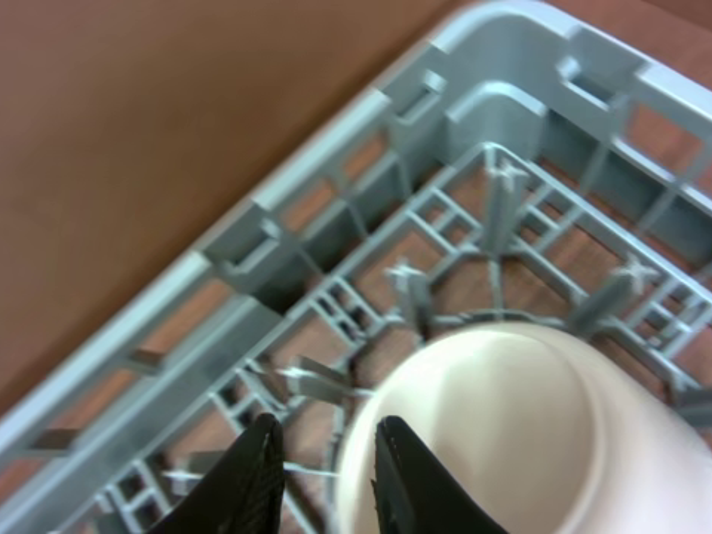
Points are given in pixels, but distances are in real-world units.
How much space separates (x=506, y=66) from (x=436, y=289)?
0.112 metres

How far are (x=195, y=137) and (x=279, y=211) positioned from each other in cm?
9.6

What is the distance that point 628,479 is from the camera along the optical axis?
0.136 m

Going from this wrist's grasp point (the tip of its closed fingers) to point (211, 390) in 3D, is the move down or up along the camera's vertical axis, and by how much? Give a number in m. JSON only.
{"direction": "down", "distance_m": 0.031}

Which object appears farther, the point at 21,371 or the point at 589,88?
the point at 21,371

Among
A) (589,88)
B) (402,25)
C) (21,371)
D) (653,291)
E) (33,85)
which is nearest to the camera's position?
(33,85)

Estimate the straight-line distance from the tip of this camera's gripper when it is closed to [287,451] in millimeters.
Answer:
160

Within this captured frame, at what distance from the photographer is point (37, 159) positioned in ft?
0.655

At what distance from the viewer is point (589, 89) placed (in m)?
0.202

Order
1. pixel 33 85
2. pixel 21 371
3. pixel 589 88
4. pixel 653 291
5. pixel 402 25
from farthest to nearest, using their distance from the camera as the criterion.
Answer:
pixel 402 25 → pixel 21 371 → pixel 653 291 → pixel 589 88 → pixel 33 85

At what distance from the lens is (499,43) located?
0.207m

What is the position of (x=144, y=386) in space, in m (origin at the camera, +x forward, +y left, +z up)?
(0.210, 0.095, -0.054)

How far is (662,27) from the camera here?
0.983ft

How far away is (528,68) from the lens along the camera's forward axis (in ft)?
0.691

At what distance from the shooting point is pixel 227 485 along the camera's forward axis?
64 millimetres

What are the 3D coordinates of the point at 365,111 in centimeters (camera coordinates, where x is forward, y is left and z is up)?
(19.1, -0.4, 6.1)

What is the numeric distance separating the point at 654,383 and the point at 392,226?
0.465 feet

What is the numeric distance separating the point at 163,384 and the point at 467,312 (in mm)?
151

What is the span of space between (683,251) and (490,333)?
0.122 meters

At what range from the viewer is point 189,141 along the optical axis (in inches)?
10.01

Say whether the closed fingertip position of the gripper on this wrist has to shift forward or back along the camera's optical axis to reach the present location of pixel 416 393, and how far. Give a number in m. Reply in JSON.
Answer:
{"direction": "forward", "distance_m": 0.074}

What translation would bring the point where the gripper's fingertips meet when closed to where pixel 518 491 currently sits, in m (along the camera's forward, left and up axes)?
(0.054, -0.055, -0.034)

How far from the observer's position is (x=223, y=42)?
229 mm

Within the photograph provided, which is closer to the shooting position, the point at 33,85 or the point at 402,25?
the point at 33,85

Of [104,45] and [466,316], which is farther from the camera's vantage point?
[466,316]

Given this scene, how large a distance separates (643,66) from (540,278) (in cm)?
10.8

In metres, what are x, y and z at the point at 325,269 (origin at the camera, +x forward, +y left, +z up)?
(0.256, 0.017, -0.001)
